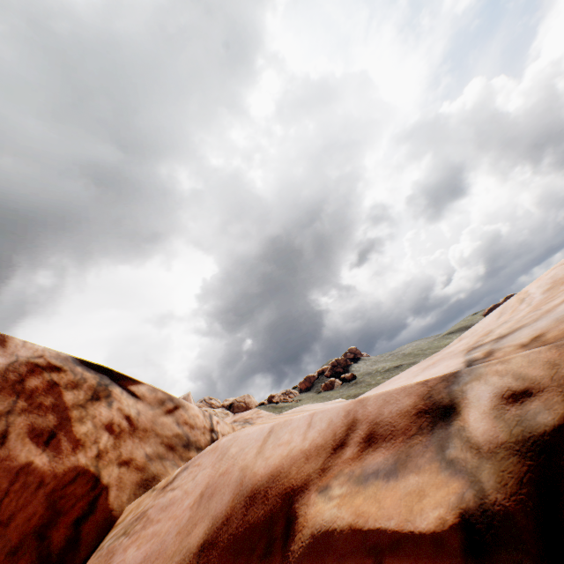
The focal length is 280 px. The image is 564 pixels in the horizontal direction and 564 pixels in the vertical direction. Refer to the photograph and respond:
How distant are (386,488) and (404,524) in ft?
1.03

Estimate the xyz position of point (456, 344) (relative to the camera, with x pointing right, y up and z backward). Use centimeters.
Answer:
(319, -113, -514)

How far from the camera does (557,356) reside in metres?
2.24

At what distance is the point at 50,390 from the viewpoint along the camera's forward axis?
5672mm

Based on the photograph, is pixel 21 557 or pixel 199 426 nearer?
pixel 21 557

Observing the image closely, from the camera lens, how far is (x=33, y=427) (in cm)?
501

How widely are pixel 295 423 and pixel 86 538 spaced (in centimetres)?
406

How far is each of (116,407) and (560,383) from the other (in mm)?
7661

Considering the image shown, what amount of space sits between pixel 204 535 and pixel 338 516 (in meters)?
1.92

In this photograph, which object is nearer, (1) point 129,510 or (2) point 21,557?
(2) point 21,557

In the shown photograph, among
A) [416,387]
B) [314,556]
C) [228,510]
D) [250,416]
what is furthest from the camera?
[250,416]

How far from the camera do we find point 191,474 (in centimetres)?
477

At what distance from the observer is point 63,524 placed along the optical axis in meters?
4.53

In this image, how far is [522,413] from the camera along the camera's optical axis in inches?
79.4

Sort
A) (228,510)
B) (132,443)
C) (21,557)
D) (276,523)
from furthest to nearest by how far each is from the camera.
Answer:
(132,443)
(21,557)
(228,510)
(276,523)

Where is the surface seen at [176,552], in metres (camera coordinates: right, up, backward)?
(-1.23, -3.17, -3.31)

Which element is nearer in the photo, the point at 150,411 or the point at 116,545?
the point at 116,545

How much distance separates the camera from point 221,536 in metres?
2.98

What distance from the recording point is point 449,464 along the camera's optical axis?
6.65ft

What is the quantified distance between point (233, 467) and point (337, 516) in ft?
7.33

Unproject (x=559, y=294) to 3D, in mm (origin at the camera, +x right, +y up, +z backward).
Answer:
(3943, -182, -4012)

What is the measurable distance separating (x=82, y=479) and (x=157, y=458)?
5.17 ft

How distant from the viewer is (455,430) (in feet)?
7.36
